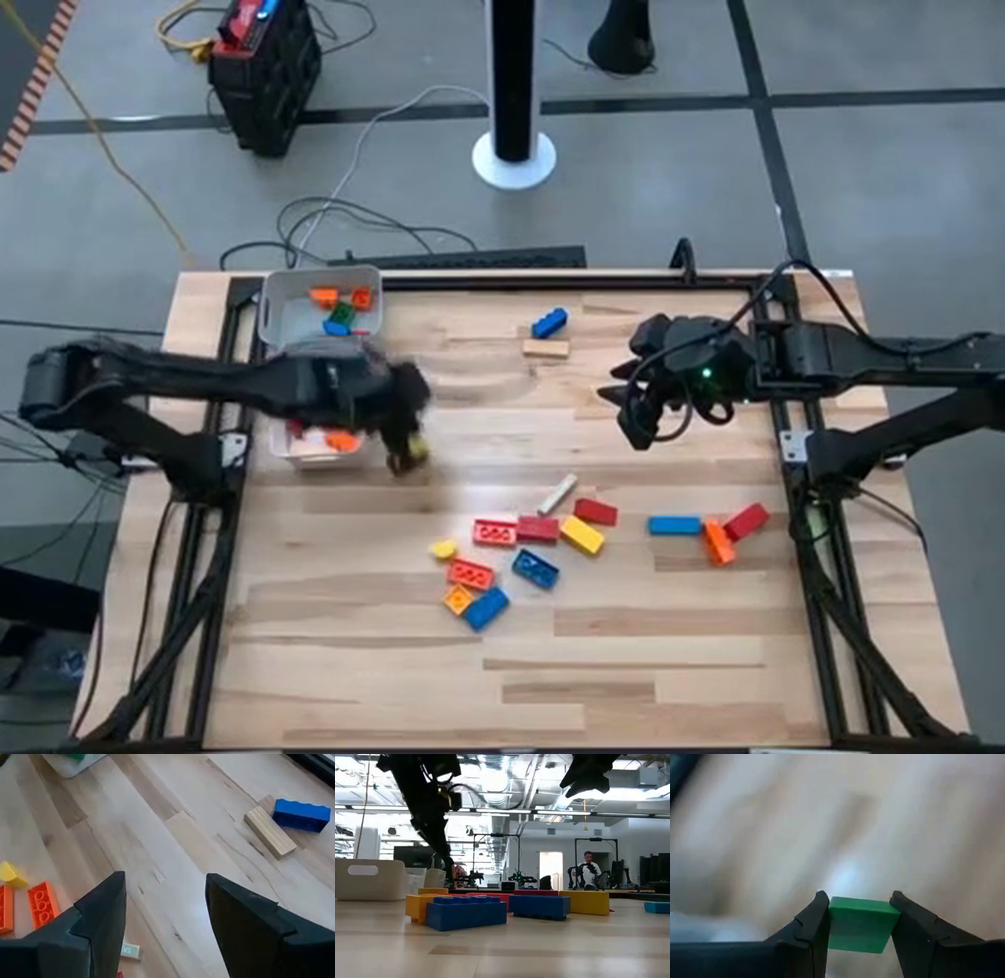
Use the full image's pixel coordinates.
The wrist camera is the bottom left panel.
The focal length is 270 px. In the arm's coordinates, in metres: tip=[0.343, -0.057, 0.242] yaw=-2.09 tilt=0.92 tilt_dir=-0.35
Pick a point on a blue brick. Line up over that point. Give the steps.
Blue brick: at (302, 814)
Where the gripper would land: (195, 960)
Gap right in the image ≈ 0.151 m
Gap up in the image ≈ 0.161 m
Image right, in the arm's axes = (cos(yaw), sin(yaw)) = (cos(-2.09), sin(-2.09)) = (-0.496, -0.868)
Image up, in the arm's axes = (-sin(yaw), cos(yaw)) = (0.868, -0.496)
Move = gap right × image right + gap up × image up = 0.151 × (-0.496, -0.868) + 0.161 × (0.868, -0.496) = (0.065, -0.211) m
New position = tip + move = (0.343, -0.057) + (0.065, -0.211) = (0.408, -0.268) m
Length of the move = √(0.065² + (-0.211)²) = 0.221 m
Lined up before moving (within 0.02 m)? 0.221 ≥ 0.02, so no
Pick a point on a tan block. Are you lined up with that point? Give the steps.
Tan block: at (270, 830)
Where the gripper would land: (195, 960)
Gap right in the image ≈ 0.113 m
Gap up in the image ≈ 0.152 m
Image right, in the arm's axes = (cos(yaw), sin(yaw)) = (cos(-2.09), sin(-2.09)) = (-0.496, -0.868)
Image up, in the arm's axes = (-sin(yaw), cos(yaw)) = (0.868, -0.496)
Move = gap right × image right + gap up × image up = 0.113 × (-0.496, -0.868) + 0.152 × (0.868, -0.496) = (0.076, -0.173) m
New position = tip + move = (0.343, -0.057) + (0.076, -0.173) = (0.419, -0.230) m
Length of the move = √(0.076² + (-0.173)²) = 0.189 m
Lined up (within 0.02 m)? 0.189 ≥ 0.02, so no
